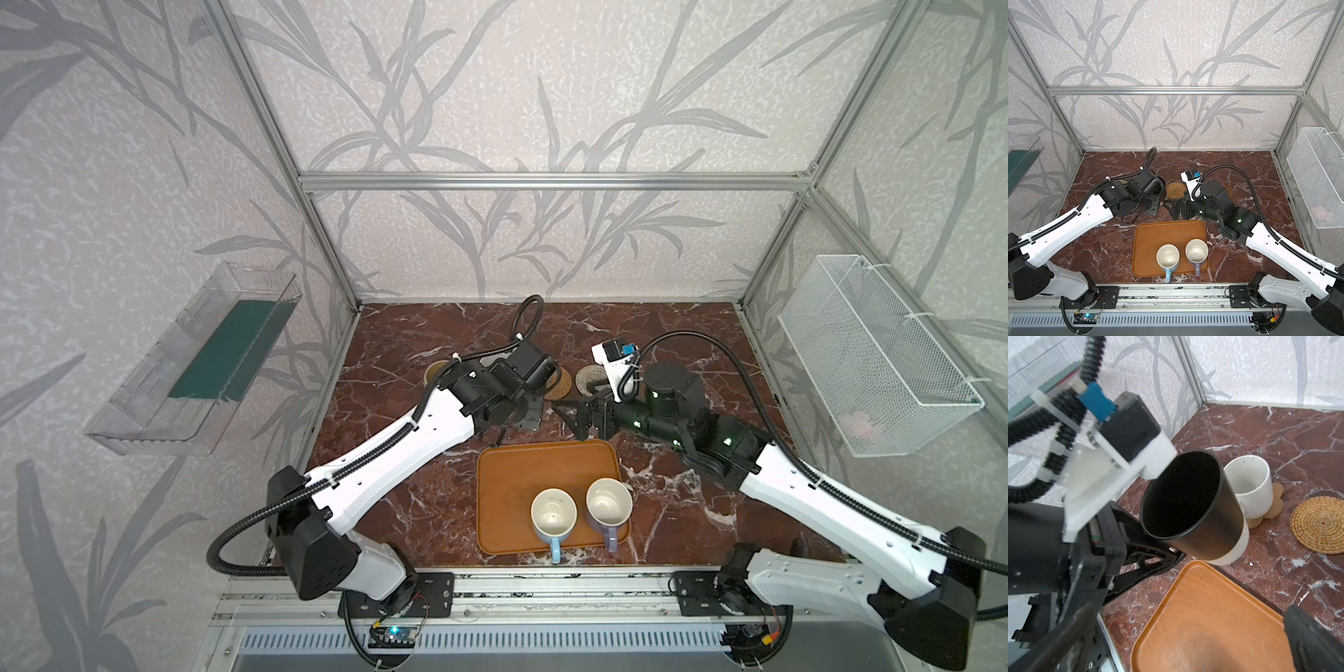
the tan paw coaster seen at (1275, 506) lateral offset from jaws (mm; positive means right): 188
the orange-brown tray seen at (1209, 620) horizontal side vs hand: right
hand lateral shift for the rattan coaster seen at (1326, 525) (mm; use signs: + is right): 251
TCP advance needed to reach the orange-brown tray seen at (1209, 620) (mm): 153
